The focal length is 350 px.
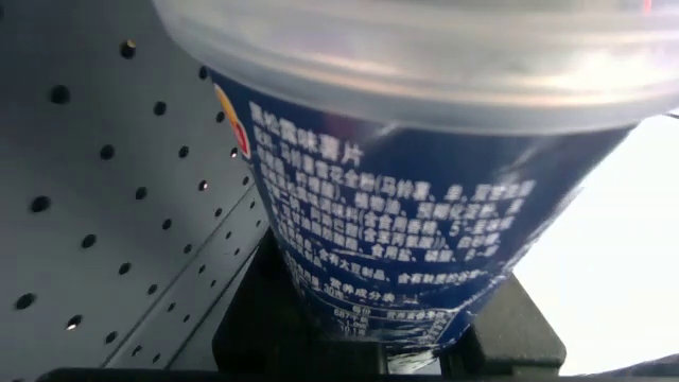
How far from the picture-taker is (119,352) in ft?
0.526

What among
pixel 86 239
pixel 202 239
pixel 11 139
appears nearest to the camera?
pixel 11 139

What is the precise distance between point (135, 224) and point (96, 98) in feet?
0.178

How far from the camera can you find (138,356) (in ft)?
0.573

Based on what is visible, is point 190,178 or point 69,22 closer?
point 69,22

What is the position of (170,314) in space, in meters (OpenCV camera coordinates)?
(-0.092, 0.064, 0.186)

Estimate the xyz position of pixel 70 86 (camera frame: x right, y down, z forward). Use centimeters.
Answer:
(-7.7, -3.1, 9.8)

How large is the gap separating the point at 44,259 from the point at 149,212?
0.129 feet

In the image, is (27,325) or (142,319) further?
(142,319)

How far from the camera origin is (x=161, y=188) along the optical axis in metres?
0.145

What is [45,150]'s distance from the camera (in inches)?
3.87

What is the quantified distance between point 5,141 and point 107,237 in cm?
5.0

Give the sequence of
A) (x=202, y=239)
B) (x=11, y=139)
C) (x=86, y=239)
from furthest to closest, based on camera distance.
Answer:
(x=202, y=239)
(x=86, y=239)
(x=11, y=139)

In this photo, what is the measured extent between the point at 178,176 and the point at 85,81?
0.057 metres

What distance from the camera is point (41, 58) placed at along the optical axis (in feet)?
0.292

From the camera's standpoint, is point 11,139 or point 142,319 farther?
point 142,319

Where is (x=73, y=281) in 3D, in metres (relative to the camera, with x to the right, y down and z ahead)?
(-0.096, 0.031, 0.123)

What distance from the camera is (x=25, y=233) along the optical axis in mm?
103

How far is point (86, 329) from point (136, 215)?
0.164 ft

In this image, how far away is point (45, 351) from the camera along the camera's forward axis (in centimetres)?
12.4

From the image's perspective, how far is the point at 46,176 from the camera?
10.1cm

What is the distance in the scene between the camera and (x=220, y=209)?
191mm
